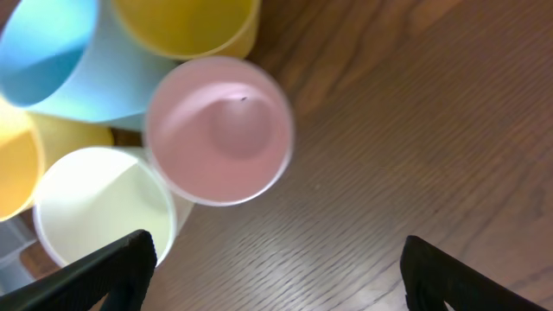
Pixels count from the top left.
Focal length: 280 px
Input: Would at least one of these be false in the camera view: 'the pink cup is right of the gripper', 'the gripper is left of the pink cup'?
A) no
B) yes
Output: B
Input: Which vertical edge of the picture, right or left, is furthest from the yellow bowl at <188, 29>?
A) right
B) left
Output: A
